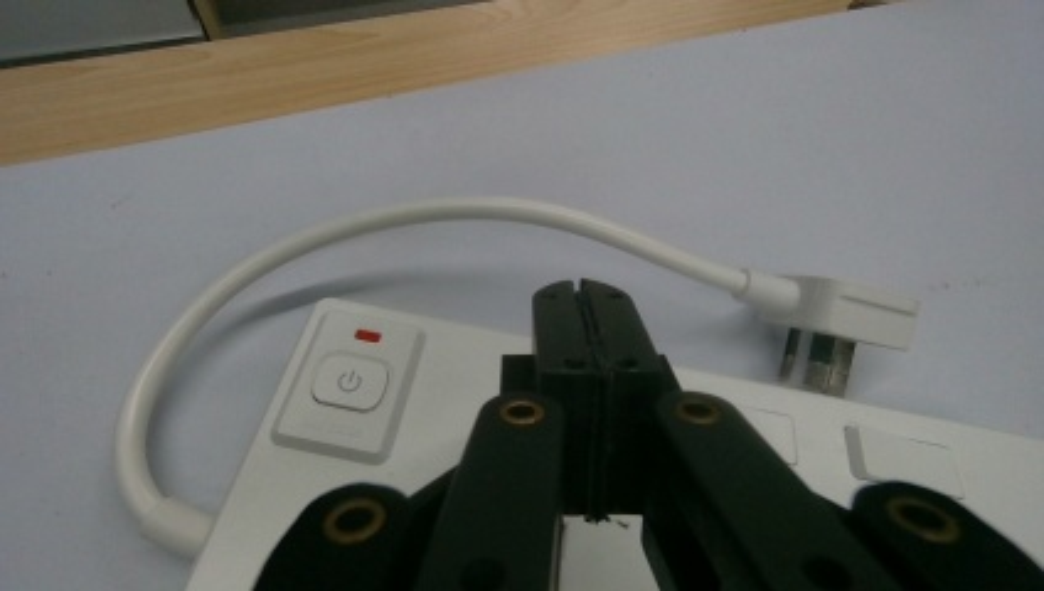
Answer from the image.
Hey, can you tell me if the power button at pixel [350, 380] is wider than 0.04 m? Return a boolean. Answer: false
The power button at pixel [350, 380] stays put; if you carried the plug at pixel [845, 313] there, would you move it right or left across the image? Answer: left
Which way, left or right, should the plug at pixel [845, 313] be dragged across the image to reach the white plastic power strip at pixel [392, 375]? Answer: left
